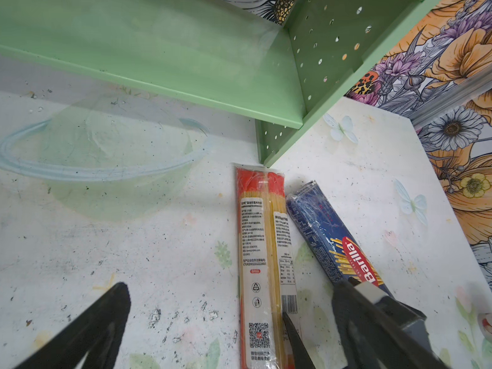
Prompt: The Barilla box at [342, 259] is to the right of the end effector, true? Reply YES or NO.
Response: YES.

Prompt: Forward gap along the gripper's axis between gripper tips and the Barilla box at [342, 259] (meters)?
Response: 0.168 meters.

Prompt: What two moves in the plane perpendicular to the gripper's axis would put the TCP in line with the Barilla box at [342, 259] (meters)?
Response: Right: 0.170 meters; down: 0.161 meters.

